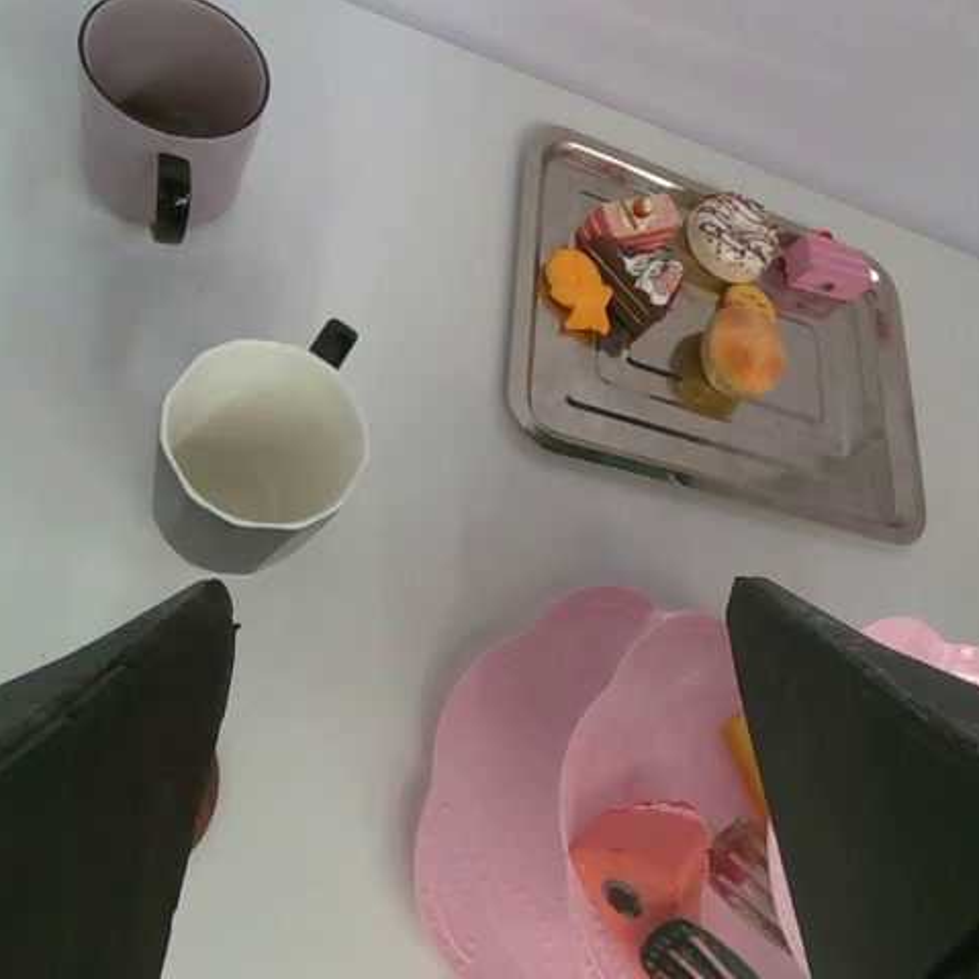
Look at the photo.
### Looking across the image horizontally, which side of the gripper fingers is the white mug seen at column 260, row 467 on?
Left

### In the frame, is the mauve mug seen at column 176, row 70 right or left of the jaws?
Left

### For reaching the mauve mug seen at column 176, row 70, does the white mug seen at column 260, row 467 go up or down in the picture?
Up

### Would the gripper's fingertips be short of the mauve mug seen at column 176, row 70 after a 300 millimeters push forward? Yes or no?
Yes

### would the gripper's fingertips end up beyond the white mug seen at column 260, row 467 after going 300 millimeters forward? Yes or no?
Yes

